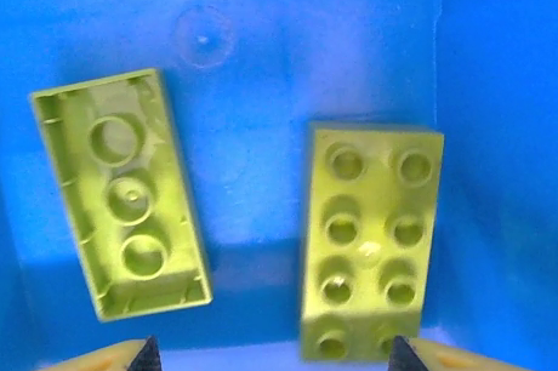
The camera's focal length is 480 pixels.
If the blue bin near (483, 18) were pushed a little toward the left edge of the frame, would it get farther from the centre?
A) no B) yes
-> A)
For the longest reach from an image edge to the blue bin near (483, 18), should the arm enter from the left or right edge?
A) left B) right
-> A)
From the camera's view, to sweep the lime green brick near (108, 133) away from the gripper, do you sweep to the right?
A) yes B) no
-> B)
